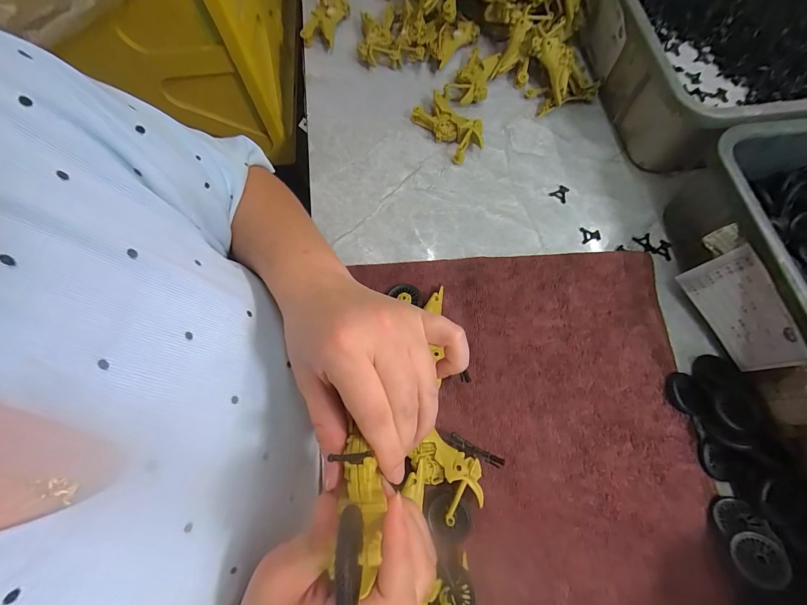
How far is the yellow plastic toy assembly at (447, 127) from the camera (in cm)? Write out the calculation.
Edges: (432, 97), (482, 147)
Physical size ≈ 8.9 cm
Size in the image = √((482 - 432)² + (147 - 97)²) = 71 px
Focal length ≈ 350 px
Depth = focal length · physical size / size in the image = 350 · 8.9 / 71 = 43.9 cm
